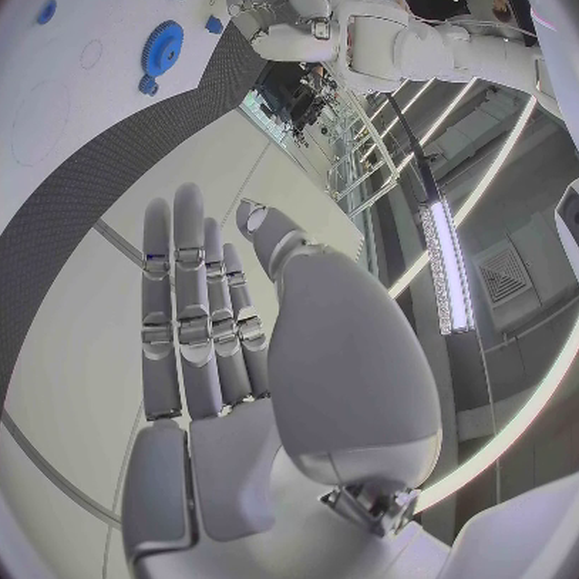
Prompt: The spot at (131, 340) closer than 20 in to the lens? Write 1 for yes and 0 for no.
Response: 0

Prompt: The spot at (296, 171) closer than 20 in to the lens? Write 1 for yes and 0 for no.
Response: 0

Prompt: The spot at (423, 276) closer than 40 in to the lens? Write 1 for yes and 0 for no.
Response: 0

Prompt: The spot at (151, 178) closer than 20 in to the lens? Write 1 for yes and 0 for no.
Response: 0

